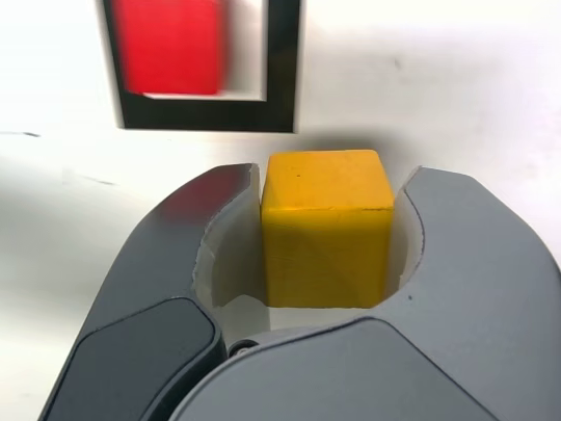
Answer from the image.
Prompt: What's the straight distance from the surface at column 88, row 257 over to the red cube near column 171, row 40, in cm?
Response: 17.6

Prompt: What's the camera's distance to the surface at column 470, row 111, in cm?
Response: 21.6

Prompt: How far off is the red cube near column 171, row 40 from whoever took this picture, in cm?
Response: 15.7

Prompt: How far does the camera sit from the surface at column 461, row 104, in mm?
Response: 214

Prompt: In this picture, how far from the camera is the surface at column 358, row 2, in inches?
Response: 7.4

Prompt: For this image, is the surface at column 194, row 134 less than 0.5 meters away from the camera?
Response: yes

